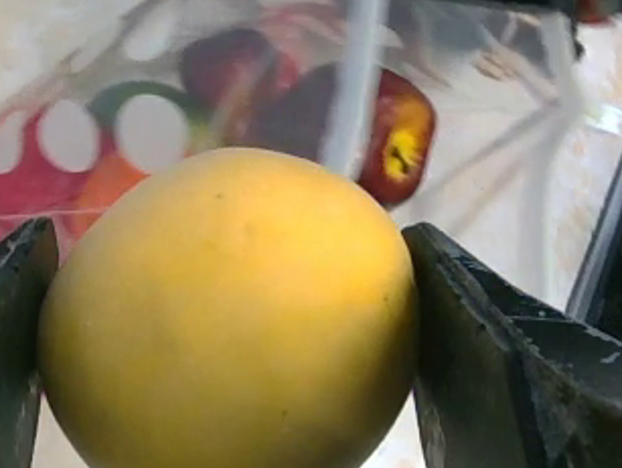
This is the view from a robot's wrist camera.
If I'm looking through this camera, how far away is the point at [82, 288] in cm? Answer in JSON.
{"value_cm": 11.5}
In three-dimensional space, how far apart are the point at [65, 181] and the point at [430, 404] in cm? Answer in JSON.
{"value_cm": 22.4}
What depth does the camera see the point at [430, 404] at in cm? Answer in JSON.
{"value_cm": 12.9}
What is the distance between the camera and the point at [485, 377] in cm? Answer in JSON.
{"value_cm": 10.2}
